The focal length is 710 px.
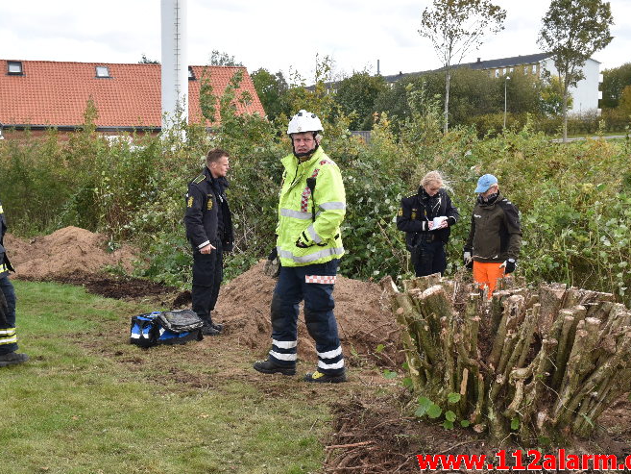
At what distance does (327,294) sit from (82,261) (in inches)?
337

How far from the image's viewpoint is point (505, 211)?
325 inches

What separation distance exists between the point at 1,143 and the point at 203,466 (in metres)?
14.7

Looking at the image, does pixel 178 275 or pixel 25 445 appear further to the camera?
pixel 178 275

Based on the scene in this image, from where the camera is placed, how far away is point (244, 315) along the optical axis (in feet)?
28.6

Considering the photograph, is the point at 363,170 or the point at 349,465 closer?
the point at 349,465

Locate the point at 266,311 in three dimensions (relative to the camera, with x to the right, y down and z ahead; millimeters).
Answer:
(-589, 888, 8516)

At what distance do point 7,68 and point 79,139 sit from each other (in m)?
29.2

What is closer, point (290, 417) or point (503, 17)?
point (290, 417)

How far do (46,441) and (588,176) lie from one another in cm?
969

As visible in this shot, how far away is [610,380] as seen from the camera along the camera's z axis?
3982mm

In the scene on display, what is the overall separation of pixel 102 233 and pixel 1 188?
285 centimetres

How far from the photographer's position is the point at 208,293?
8.36 meters

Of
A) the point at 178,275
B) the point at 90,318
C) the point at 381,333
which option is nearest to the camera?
the point at 381,333

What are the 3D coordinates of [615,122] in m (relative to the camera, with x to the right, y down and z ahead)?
(20.61, -7.86, 49.13)

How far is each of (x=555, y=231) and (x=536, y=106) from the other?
46.2 m

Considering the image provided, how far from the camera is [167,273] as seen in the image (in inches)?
470

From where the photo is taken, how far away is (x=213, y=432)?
205 inches

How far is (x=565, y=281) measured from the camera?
9158mm

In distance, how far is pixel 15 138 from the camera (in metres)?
17.2

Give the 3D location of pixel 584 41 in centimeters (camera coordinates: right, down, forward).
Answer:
(1611, -1169, 4278)

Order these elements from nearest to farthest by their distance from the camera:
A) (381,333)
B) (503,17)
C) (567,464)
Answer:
(567,464)
(381,333)
(503,17)

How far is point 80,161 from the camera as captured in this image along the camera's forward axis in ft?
54.4
